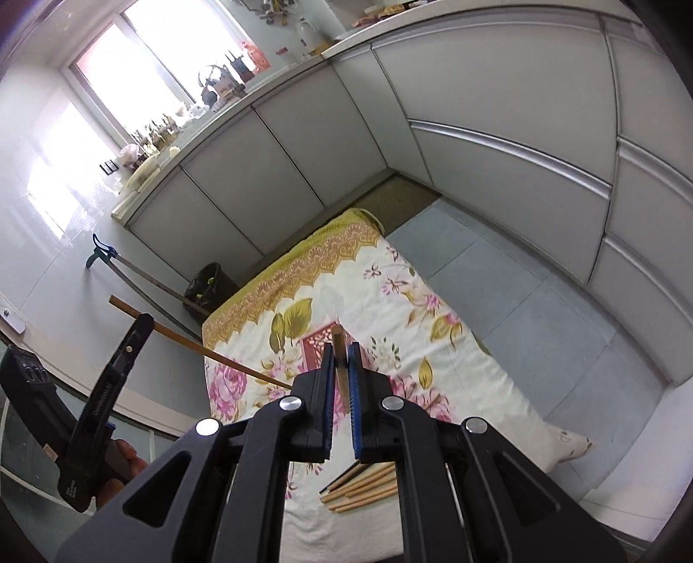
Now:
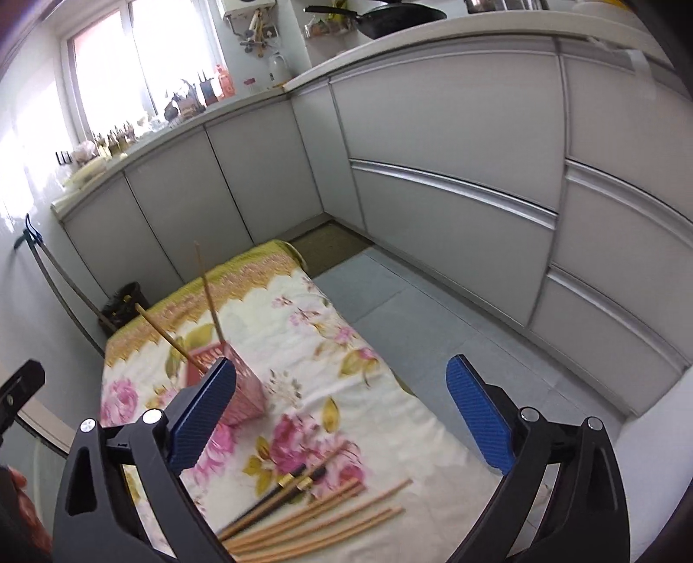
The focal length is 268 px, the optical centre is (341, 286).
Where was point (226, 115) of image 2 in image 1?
[271, 92]
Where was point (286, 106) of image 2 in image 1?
[330, 72]
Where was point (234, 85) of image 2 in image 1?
[266, 57]
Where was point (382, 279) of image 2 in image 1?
[453, 231]
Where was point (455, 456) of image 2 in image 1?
[520, 407]
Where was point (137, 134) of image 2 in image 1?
[180, 124]
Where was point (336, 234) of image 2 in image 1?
[402, 187]
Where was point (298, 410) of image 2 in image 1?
[399, 371]
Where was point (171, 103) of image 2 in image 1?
[207, 88]
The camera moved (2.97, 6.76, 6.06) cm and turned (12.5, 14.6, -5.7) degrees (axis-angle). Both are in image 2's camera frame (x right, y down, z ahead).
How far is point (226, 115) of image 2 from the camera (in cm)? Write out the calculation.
In image 1: (271, 92)
Lens distortion: too large to triangulate
Depth ≈ 89.6 cm
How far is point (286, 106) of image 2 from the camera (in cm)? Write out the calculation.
In image 1: (330, 72)
Lens distortion: too large to triangulate
Depth ≈ 100.5 cm
